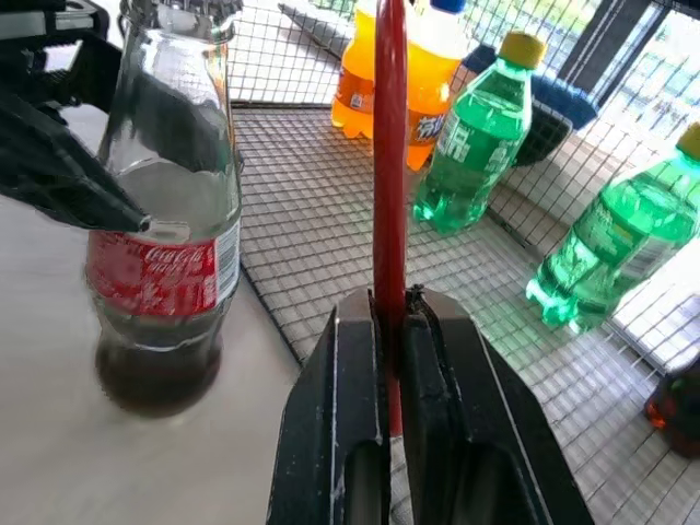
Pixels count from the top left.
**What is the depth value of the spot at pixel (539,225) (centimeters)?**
~41.4cm

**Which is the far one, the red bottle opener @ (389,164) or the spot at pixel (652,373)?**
The spot at pixel (652,373)

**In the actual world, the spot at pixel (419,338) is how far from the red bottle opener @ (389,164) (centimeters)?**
~3.1cm

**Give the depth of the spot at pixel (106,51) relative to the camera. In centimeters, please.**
~16.6cm

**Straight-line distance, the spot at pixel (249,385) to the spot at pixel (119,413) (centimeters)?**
~6.0cm

